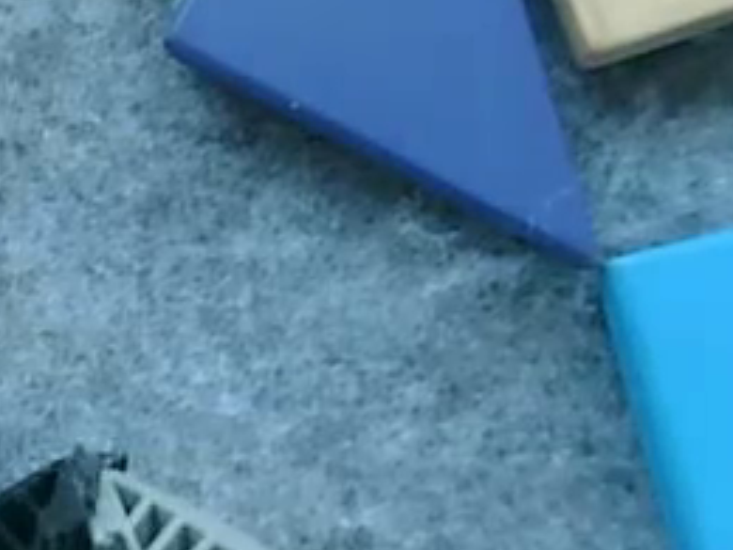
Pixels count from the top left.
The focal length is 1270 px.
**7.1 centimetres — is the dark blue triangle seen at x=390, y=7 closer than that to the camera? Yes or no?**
No

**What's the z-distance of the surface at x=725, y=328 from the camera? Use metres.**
0.121

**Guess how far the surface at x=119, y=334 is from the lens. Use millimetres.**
131

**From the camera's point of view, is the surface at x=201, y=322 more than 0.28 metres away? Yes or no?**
No

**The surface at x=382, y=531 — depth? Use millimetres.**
129

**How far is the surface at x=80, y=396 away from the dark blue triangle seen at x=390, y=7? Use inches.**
2.0

